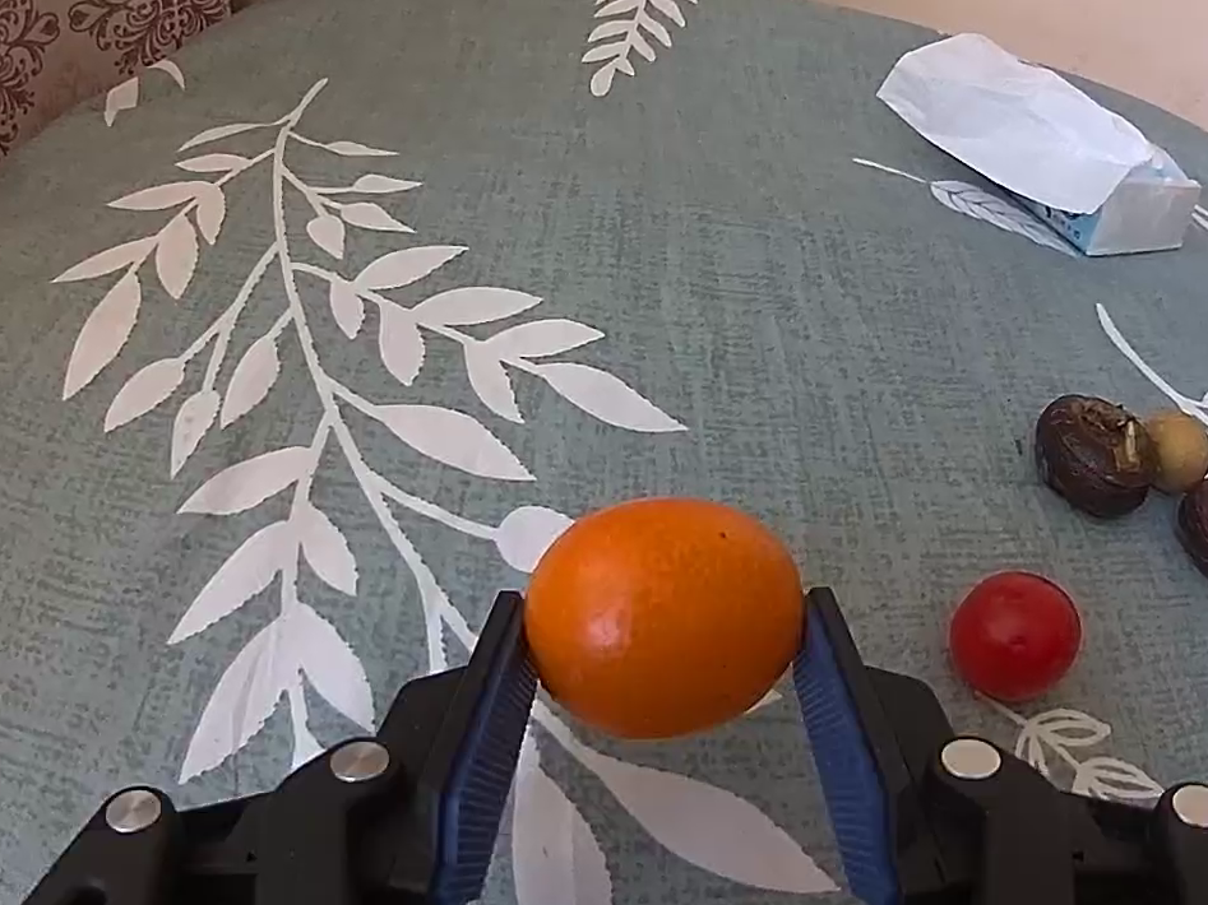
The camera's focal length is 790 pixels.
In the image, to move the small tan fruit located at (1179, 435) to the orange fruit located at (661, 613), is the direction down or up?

down

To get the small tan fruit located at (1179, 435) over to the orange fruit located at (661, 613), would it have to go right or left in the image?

left

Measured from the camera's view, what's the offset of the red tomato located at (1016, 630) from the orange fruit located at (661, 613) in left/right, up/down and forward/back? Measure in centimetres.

7.4 centimetres to the right, 2.0 centimetres down, 5.0 centimetres forward

